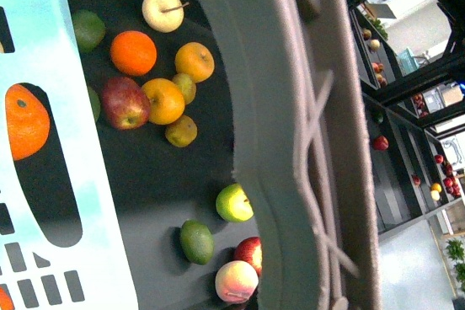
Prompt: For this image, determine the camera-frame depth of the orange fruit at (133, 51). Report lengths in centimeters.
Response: It's roughly 57.5 cm from the lens.

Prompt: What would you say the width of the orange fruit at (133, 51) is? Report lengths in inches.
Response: Close to 3.0 in.

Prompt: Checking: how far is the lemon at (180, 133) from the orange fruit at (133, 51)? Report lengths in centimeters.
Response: roughly 15.8 cm

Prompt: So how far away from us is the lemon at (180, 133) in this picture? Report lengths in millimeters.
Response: The depth is 620 mm.

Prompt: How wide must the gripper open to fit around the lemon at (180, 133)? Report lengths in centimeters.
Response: I'd estimate 6.0 cm.

